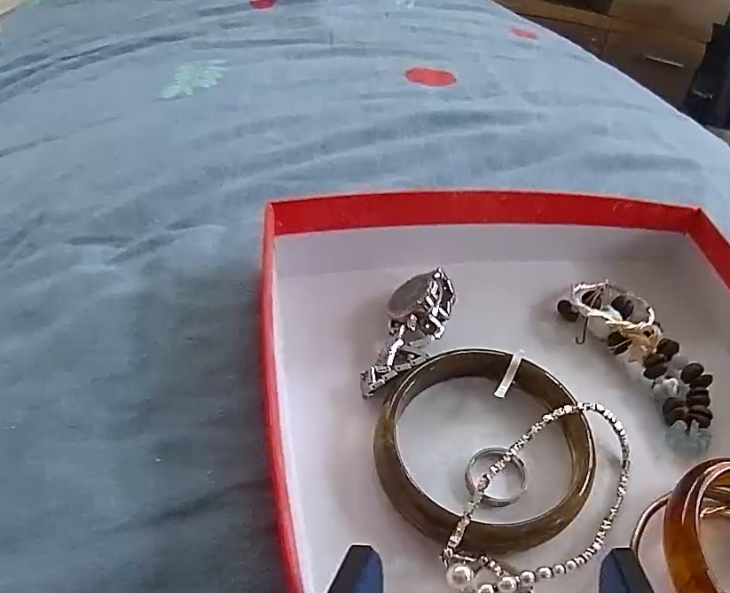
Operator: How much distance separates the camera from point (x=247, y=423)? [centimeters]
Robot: 17.3
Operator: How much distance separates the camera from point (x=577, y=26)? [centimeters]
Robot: 141.0
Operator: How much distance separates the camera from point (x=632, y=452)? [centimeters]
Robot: 17.4
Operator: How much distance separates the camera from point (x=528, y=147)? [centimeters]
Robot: 33.9
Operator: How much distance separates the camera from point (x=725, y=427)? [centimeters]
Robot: 18.1
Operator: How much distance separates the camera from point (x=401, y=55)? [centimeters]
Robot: 49.5
